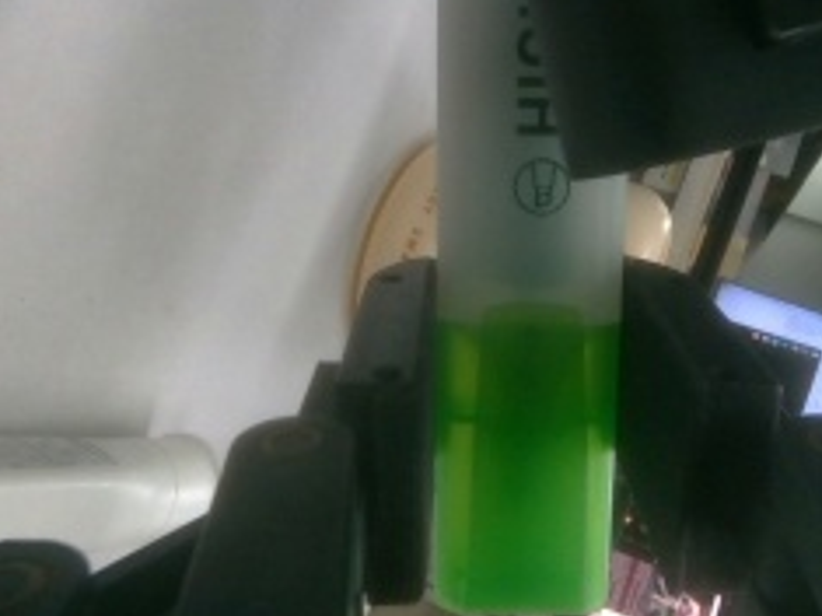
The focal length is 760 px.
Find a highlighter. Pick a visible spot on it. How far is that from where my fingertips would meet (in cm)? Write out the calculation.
Where the fingertips would meet: at (517, 328), depth ≈ 11.2 cm
Highlighter: at (526, 222), depth ≈ 8.1 cm
Ahead = object depth - fingertip depth = 8.1 - 11.2 = -3.1 cm
Right of the fingertips ≈ -0.1 cm
Down from the fingertips ≈ -1.4 cm
Straight-line distance = √(ahead² + right² + down²) = √((-3.1)² + (-0.1)² + (-1.4)²) = 3.4 cm
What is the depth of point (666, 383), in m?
0.076
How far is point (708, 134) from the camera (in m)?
0.065
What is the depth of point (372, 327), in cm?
8.1
